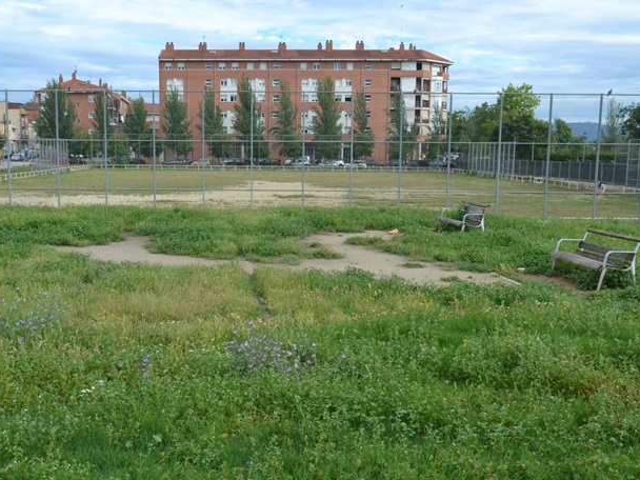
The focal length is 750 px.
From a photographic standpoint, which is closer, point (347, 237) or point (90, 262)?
point (90, 262)

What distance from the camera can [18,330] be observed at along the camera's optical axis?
6790 mm

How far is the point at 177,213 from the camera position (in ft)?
56.5

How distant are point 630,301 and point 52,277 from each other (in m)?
7.26

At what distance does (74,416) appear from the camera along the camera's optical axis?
481 cm

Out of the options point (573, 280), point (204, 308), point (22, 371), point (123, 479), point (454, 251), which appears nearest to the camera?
point (123, 479)

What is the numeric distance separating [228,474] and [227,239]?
32.7ft

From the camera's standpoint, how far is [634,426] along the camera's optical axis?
5.09 metres

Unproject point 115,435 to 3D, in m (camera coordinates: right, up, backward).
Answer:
(-1.27, -1.21, -4.57)

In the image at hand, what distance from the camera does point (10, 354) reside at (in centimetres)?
616

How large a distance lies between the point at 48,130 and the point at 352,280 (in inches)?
935

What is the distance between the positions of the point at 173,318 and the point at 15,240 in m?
6.89

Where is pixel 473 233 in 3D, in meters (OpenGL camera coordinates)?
(2.94, 0.13, -14.96)

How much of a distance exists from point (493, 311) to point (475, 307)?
28 cm

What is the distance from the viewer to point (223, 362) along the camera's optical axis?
6.04 meters

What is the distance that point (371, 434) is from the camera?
4.86m

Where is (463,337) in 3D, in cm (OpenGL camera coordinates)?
(134, -92, -727)

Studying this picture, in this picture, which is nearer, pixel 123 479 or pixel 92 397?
pixel 123 479

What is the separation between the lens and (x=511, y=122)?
6097 cm

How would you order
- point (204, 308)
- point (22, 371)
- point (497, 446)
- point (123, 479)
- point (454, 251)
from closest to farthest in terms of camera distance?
point (123, 479)
point (497, 446)
point (22, 371)
point (204, 308)
point (454, 251)

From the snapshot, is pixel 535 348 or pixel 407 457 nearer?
pixel 407 457

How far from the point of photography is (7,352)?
6.24 metres

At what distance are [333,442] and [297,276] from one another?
590 cm
